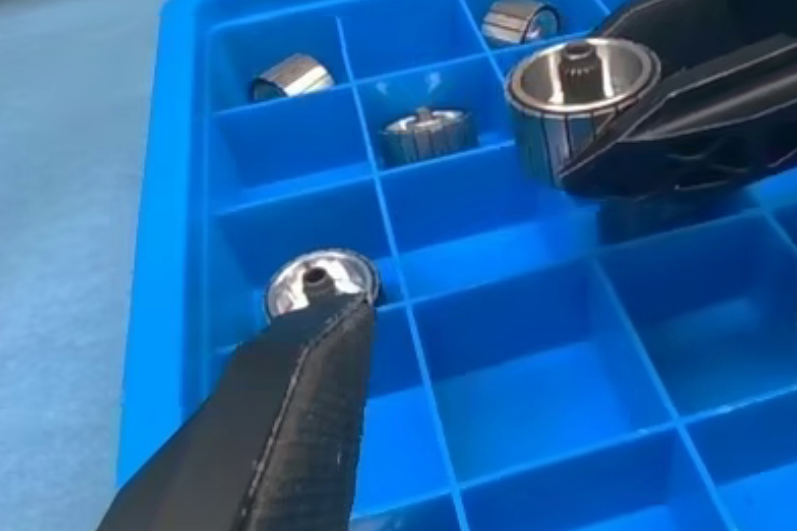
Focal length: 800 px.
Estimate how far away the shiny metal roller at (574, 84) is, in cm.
19.0
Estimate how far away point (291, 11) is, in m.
0.32
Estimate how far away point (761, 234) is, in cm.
22.4
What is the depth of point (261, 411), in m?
0.07
